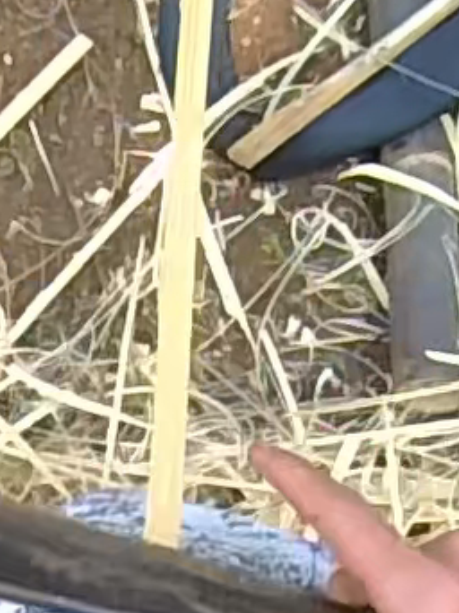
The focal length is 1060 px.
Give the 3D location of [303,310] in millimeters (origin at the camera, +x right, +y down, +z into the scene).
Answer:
(65, 5, 926)

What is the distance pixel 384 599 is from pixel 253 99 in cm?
75.4

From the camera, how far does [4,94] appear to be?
40.16 inches

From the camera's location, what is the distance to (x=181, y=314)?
0.390m

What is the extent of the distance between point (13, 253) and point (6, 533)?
684 millimetres

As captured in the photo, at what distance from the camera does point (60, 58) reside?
1030 millimetres

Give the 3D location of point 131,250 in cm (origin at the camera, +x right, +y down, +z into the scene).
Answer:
(-8.6, -4.8, 94.3)

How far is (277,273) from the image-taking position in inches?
37.11

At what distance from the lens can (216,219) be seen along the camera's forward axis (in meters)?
0.973

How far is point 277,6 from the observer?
113.4 centimetres

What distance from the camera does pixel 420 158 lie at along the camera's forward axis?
0.949 meters

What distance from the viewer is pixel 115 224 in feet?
3.116

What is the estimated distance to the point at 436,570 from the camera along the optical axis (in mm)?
316

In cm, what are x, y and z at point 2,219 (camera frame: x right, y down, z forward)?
(-20.2, -7.5, 96.3)
